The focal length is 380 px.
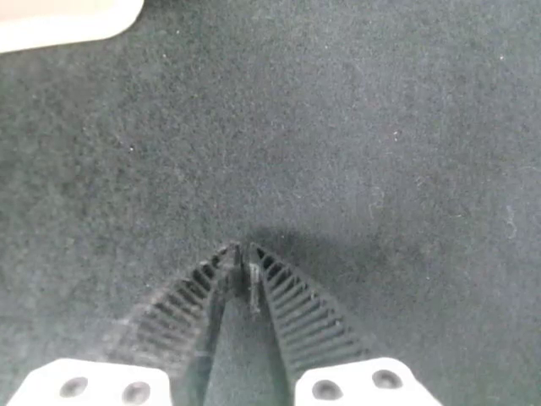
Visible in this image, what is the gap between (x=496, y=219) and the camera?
146 millimetres

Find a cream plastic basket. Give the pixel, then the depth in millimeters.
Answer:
(59, 20), 124 millimeters

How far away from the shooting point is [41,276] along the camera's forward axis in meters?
0.13

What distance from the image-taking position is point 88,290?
0.13m

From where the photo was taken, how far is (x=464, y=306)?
0.466 ft

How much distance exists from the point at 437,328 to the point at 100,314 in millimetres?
118

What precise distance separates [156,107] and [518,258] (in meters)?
0.14

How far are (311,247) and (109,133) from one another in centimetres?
8.0

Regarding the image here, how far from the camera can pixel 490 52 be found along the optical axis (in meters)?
0.15

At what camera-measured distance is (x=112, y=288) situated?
129mm

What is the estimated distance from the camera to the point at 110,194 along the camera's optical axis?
13.0 centimetres

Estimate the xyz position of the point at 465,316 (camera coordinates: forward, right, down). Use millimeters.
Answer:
(142, 73, 44)

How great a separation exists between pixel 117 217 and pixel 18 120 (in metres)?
0.04

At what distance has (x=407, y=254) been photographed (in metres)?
0.14

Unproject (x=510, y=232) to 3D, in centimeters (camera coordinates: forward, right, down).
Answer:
(14.6, 9.3, 1.3)
